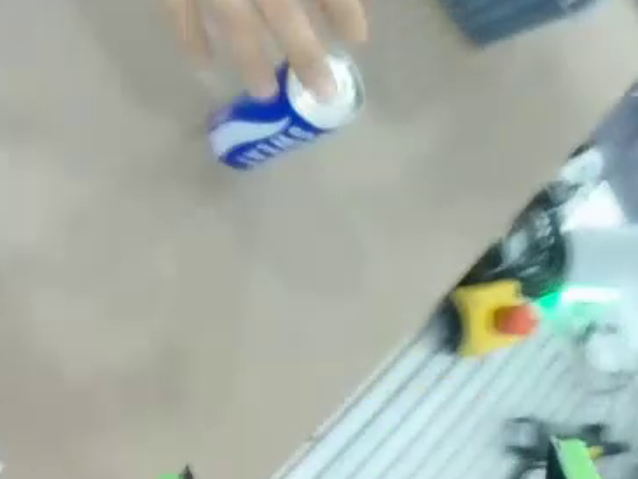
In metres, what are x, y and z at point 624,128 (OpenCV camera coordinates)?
(1.184, -0.445, 2.255)

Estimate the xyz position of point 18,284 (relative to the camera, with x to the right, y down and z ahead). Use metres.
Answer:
(-0.200, 0.028, 0.390)

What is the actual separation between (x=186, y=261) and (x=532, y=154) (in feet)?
1.26

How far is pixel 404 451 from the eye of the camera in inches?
27.17

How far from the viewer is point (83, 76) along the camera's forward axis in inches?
16.58

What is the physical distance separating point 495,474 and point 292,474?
294 mm

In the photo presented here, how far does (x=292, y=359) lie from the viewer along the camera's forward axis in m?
0.49

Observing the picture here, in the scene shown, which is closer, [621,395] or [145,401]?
[145,401]

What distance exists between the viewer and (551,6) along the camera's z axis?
1.633 feet

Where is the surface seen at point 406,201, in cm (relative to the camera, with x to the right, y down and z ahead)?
(7.6, -3.3, 55.1)

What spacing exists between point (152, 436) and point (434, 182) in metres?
0.33

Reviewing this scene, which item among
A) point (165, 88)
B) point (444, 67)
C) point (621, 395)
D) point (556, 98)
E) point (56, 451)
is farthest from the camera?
point (621, 395)

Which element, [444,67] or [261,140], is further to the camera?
[444,67]

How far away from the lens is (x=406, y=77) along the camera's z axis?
56.2cm

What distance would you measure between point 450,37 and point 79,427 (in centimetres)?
47.6

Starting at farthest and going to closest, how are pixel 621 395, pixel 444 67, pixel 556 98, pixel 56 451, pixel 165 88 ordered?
pixel 621 395, pixel 556 98, pixel 444 67, pixel 165 88, pixel 56 451

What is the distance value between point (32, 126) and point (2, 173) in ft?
0.13

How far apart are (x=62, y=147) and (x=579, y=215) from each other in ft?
2.29

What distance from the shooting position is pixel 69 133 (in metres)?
0.41

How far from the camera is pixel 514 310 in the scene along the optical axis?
0.67 meters

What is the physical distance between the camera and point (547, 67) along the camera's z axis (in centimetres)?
66.4

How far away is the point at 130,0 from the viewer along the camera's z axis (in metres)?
0.44

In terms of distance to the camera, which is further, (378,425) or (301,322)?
(378,425)
